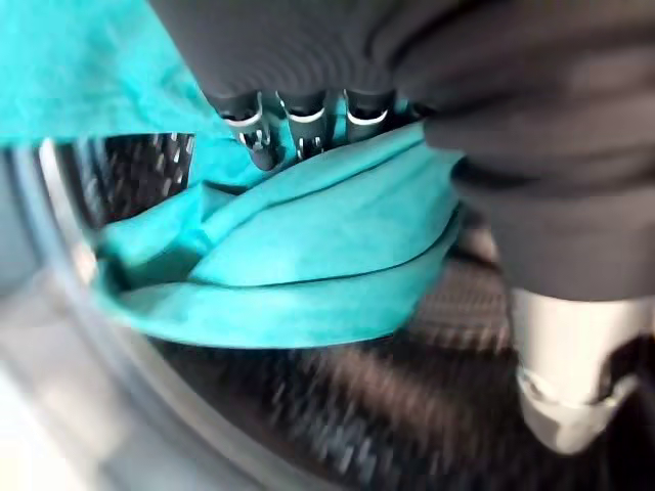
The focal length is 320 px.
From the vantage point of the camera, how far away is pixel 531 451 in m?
0.109

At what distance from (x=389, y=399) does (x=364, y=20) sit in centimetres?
12.6

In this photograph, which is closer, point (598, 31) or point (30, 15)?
point (598, 31)

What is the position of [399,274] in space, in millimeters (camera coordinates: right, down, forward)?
(24, 4, 121)

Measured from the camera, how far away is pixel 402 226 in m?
0.116

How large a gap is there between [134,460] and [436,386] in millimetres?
143

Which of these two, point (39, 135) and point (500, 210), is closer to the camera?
point (500, 210)

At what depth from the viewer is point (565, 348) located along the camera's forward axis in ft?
0.221

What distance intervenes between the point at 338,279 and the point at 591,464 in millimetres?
103

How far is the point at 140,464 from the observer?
14.9cm

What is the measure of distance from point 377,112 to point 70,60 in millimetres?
131

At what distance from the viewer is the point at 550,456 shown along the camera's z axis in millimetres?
107

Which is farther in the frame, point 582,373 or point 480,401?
point 480,401

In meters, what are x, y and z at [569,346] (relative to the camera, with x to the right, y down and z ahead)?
(0.049, 0.017, 0.067)

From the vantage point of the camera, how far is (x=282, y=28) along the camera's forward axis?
0.061 metres

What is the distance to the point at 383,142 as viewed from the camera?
4.28 inches

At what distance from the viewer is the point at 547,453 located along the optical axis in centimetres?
10.7

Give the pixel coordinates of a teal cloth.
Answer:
(307, 255)
